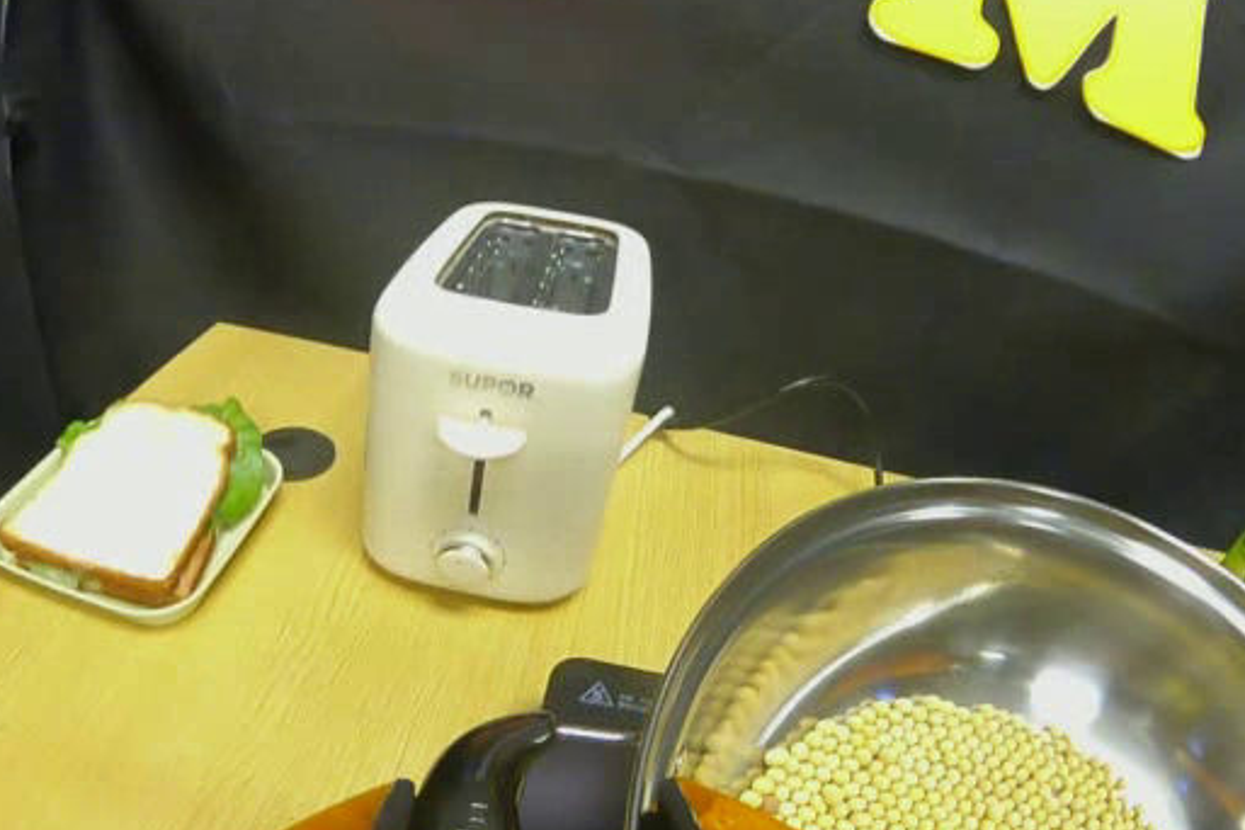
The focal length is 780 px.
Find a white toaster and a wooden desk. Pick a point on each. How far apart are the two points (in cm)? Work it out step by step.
White toaster: pixel (501, 406), depth ≈ 30.0 cm
Wooden desk: pixel (54, 768), depth ≈ 22.9 cm
Offset across the image ≈ 23.2 cm
Depth offset = 30.0 - 22.9 = 7.1 cm
Distance = √(offset across the image² + depth offset²) = √(23.2² + 7.1²) = 24.3 cm
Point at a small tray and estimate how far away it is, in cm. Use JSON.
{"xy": [166, 615], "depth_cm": 29.5}
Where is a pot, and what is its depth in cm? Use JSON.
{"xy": [1013, 743], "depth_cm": 21.0}
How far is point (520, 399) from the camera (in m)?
0.298
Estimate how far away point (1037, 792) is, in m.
0.195
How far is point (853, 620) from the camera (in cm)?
21.2
